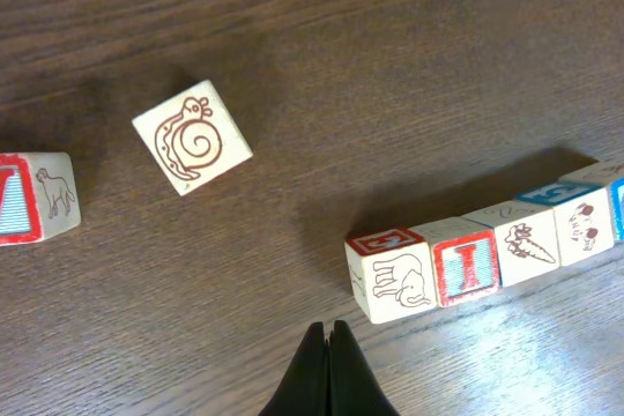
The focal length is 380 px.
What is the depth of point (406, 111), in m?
0.18
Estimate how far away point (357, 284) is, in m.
0.17
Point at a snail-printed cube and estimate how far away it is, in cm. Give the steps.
Location: (188, 131)
Edges: (170, 98), (214, 176)
Apparent span = √((214 - 170)² + (176 - 98)²) = 90 px
Real span ≈ 3.0 cm
Depth = focal length · real span / apparent span = 380 · 3.0 / 90 = 12.7 cm
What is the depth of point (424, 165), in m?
0.18
